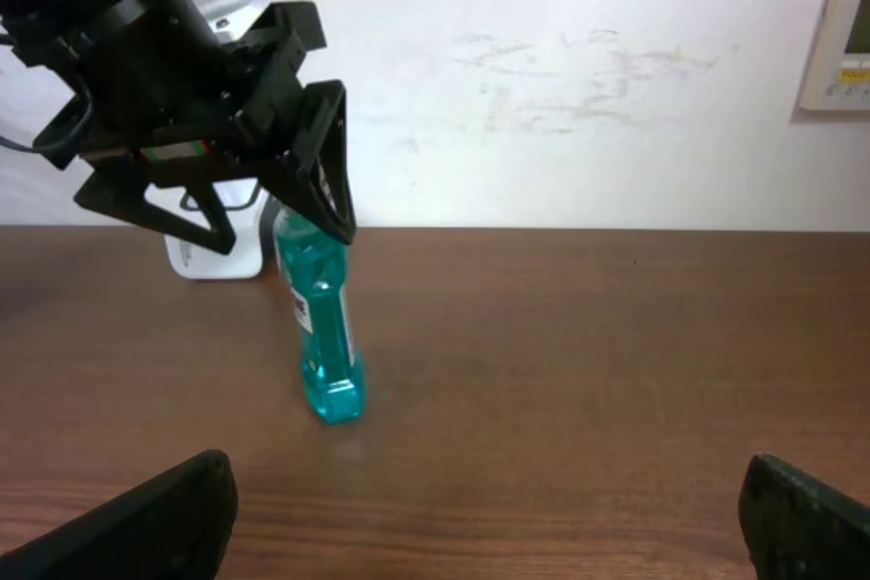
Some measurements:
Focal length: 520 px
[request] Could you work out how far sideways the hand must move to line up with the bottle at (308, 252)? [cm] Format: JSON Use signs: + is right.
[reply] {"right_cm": -9.6}
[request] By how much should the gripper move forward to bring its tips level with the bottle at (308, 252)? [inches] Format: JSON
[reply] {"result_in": 7.5}
